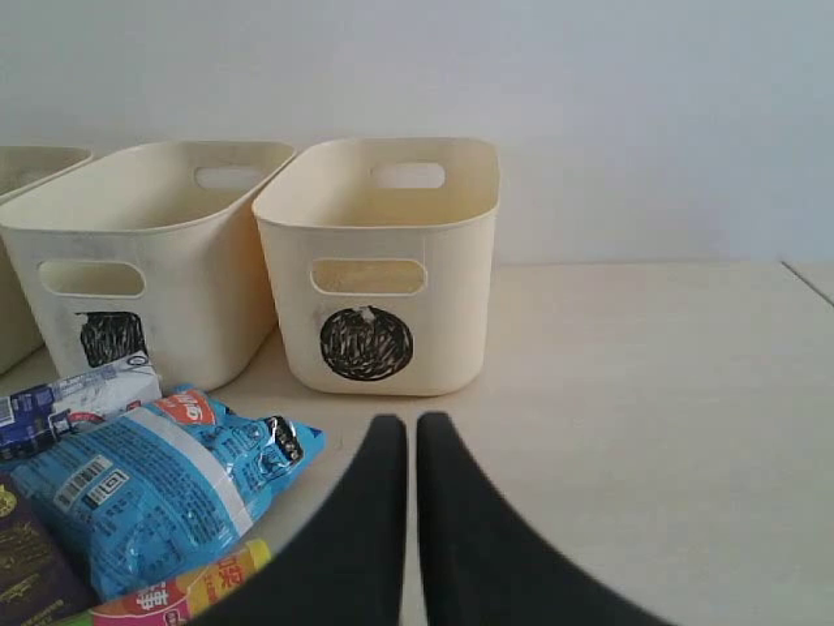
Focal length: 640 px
- For alignment with the circle bin at pixel (331, 235), would you move the gripper left or right?
1: right
2: left
- 2
- Is the gripper going to be short of the circle bin at pixel (331, 235) even after moving 100 mm in the direction it points?
1: No
2: Yes
- 2
